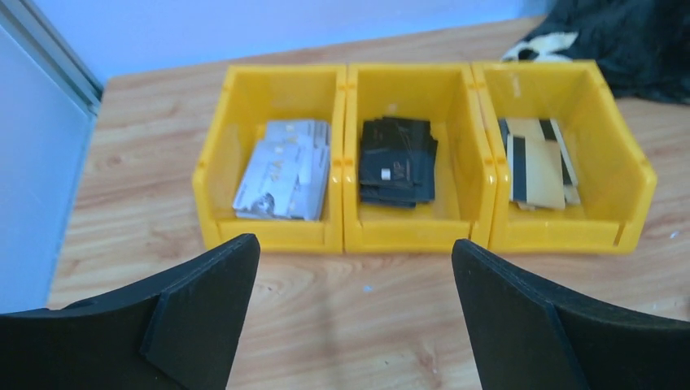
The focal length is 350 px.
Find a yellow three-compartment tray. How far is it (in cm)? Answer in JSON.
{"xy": [460, 95], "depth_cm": 33.9}
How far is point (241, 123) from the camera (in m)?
0.360
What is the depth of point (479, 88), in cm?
32.1
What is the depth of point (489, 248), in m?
0.291
